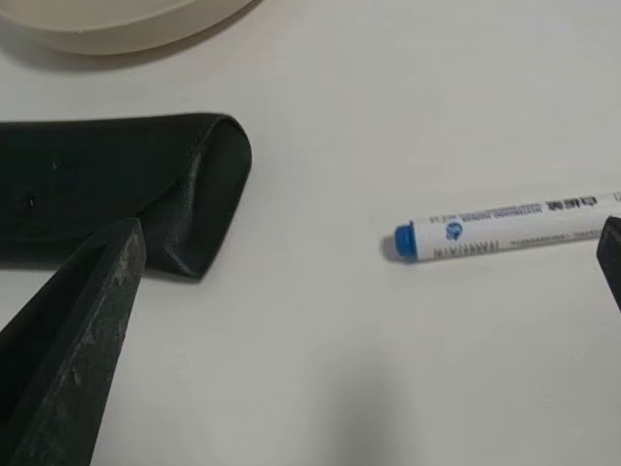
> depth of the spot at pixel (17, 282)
0.293 m
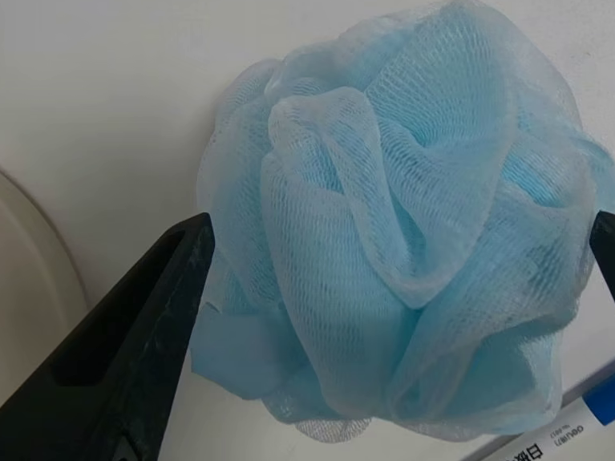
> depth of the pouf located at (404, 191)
0.108 m
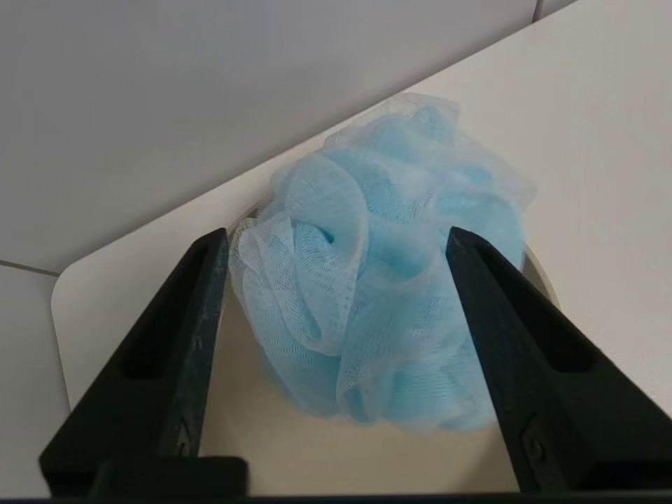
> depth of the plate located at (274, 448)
0.273 m
